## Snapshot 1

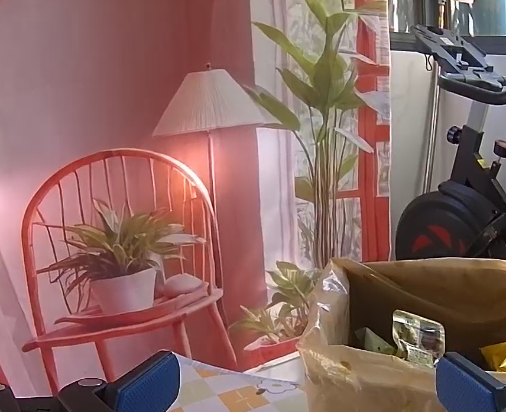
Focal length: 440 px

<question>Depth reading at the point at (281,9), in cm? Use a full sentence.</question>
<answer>Measured from the camera, the point at (281,9) is 88.3 cm away.</answer>
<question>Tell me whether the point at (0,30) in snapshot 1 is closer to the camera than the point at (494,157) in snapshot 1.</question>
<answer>yes</answer>
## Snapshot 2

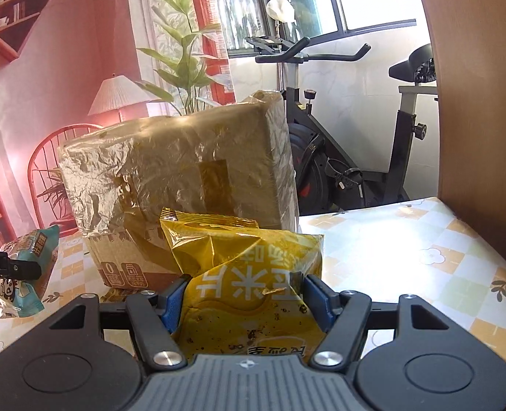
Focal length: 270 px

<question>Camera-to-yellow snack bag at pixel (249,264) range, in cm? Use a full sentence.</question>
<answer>The distance from the camera to the yellow snack bag at pixel (249,264) is 11.3 cm.</answer>
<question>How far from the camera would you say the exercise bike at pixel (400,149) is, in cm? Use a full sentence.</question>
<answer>The exercise bike at pixel (400,149) sits 81.7 cm from the camera.</answer>
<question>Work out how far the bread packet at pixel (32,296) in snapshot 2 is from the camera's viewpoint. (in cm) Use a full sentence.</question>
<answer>The z-distance from the camera to the bread packet at pixel (32,296) in snapshot 2 is 18.0 cm.</answer>
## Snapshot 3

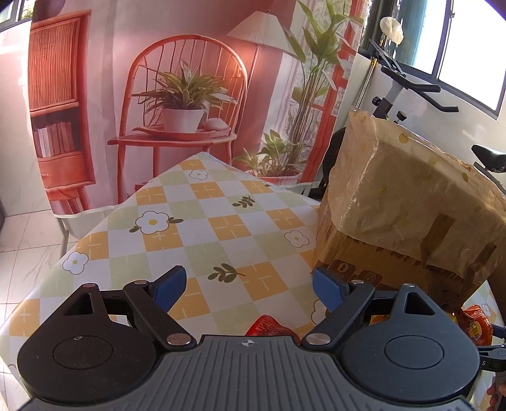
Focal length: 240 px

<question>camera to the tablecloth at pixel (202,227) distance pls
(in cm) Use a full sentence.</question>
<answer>The tablecloth at pixel (202,227) sits 36.7 cm from the camera.</answer>
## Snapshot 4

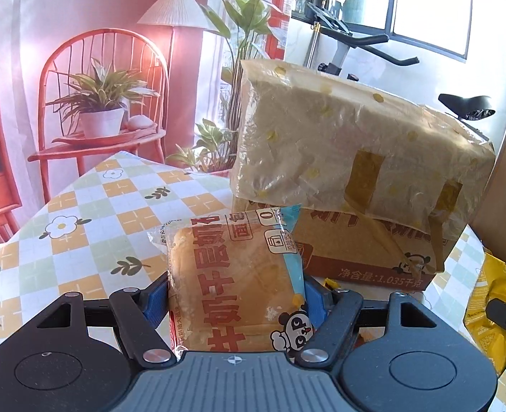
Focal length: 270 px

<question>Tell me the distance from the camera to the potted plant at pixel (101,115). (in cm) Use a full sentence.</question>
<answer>The camera's distance to the potted plant at pixel (101,115) comes out to 66.4 cm.</answer>
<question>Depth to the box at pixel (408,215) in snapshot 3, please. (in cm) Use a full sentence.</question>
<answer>The box at pixel (408,215) in snapshot 3 has a depth from the camera of 22.2 cm.</answer>
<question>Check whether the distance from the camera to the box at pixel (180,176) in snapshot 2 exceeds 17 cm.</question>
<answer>yes</answer>
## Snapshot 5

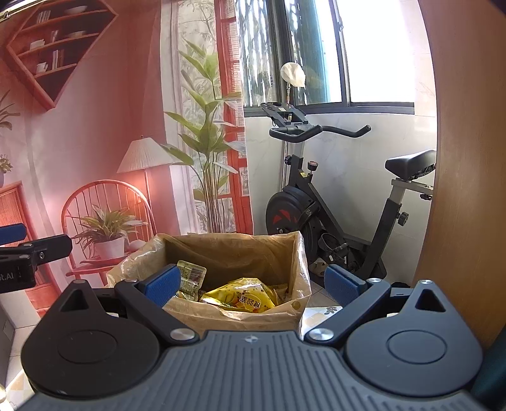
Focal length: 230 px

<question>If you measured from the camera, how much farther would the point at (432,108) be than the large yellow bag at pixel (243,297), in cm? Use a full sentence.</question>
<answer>The camera's distance to the point at (432,108) is greater than its distance to the large yellow bag at pixel (243,297) by 39.1 cm.</answer>
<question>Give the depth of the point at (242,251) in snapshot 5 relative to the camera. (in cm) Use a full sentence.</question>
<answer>Relative to the camera, the point at (242,251) in snapshot 5 sits at a depth of 45.2 cm.</answer>
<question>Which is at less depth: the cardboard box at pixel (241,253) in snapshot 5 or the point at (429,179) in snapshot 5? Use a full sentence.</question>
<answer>In the comparison between the cardboard box at pixel (241,253) in snapshot 5 and the point at (429,179) in snapshot 5, the closer to the camera is the cardboard box at pixel (241,253) in snapshot 5.</answer>
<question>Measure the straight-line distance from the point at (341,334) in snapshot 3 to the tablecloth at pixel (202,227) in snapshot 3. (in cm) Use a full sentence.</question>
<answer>The segment joining the point at (341,334) in snapshot 3 and the tablecloth at pixel (202,227) in snapshot 3 has a length of 32.3 cm.</answer>
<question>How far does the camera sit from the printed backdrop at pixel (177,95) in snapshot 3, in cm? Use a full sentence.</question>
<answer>As far as I can tell, the printed backdrop at pixel (177,95) in snapshot 3 is 64.7 cm from the camera.</answer>
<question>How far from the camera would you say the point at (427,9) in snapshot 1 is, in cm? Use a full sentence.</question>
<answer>The depth of the point at (427,9) in snapshot 1 is 155.9 cm.</answer>
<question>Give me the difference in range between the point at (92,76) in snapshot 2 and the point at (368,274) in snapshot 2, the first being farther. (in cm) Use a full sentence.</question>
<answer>From the viewpoint, the point at (92,76) in snapshot 2 is farther than the point at (368,274) in snapshot 2 by approximately 46.3 cm.</answer>
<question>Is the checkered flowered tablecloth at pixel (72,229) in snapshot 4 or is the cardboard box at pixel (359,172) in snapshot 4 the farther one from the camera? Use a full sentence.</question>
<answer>Of the checkered flowered tablecloth at pixel (72,229) in snapshot 4 and the cardboard box at pixel (359,172) in snapshot 4, the camera is farther from the checkered flowered tablecloth.</answer>
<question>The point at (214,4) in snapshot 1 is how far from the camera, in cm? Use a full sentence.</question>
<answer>The distance between the lens and the point at (214,4) in snapshot 1 is 81.7 cm.</answer>
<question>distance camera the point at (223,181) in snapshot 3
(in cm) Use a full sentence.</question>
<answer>The point at (223,181) in snapshot 3 sits 49.1 cm from the camera.</answer>
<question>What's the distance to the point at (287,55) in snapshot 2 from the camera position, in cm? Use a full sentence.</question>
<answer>Along the camera's viewing axis, the point at (287,55) in snapshot 2 is 84.3 cm out.</answer>
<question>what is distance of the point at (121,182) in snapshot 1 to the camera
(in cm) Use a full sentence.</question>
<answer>The point at (121,182) in snapshot 1 is at a depth of 82.1 cm.</answer>
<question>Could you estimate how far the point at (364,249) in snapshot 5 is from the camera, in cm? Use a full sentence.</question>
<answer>From where the picture was taken, the point at (364,249) in snapshot 5 is about 97.6 cm away.</answer>
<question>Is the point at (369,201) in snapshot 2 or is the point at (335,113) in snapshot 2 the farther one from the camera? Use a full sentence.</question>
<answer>Between the point at (369,201) in snapshot 2 and the point at (335,113) in snapshot 2, the one lying at greater depth is the point at (335,113) in snapshot 2.</answer>
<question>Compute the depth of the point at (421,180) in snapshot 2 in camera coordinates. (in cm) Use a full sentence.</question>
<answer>From the lens, the point at (421,180) in snapshot 2 is about 103.9 cm away.</answer>
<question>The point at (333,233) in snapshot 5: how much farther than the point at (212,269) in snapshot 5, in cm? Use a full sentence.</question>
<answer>Subtracting the depth of the point at (212,269) in snapshot 5 from that of the point at (333,233) in snapshot 5 gives 63.0 cm.</answer>
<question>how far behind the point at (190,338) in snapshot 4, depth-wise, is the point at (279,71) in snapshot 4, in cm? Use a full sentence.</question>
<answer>Subtracting the depth of the point at (190,338) in snapshot 4 from that of the point at (279,71) in snapshot 4 gives 10.2 cm.</answer>
